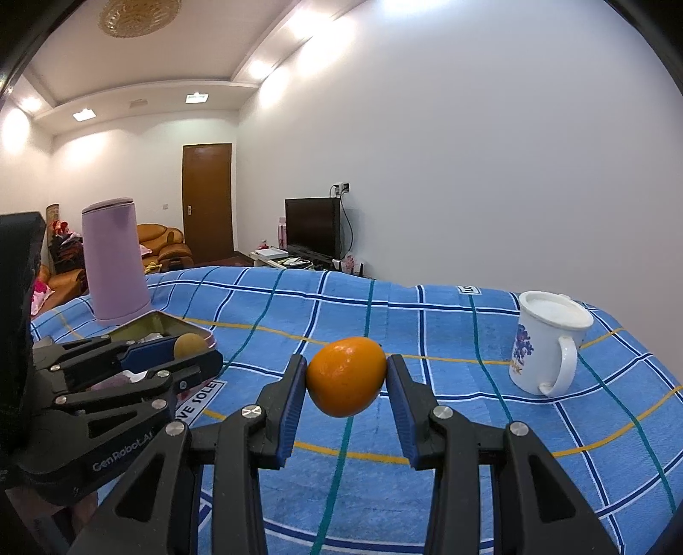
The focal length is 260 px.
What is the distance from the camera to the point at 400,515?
0.122 m

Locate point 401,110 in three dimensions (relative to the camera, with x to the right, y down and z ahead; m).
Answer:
(0.338, -1.112, 1.281)

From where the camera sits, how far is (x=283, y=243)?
255.3cm

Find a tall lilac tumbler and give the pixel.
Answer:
(115, 260)

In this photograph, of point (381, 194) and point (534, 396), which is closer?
point (534, 396)

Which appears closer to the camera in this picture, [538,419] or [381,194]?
[538,419]

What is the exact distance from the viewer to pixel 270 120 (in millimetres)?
2586

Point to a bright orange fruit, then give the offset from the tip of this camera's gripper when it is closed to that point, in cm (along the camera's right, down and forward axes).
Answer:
(347,376), offset (0.0, -0.2, -2.4)

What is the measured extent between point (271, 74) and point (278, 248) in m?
2.427

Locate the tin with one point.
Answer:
(187, 328)

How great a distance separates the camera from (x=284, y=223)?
247.0 centimetres

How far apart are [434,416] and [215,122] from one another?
16.270 ft

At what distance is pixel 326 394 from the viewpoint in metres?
0.105

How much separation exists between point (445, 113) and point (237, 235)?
3.869 meters

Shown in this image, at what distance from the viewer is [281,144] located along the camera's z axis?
2466 mm

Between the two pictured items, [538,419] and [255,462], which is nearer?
[255,462]

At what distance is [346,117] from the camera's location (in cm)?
164.4

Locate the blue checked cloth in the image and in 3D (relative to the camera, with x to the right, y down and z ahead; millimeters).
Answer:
(427, 341), at (109, 63, 335)

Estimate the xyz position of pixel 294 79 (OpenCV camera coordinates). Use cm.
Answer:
(-54.1, -228.3, 205.8)

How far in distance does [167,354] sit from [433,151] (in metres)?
1.465

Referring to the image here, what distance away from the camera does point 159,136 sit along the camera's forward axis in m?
2.849
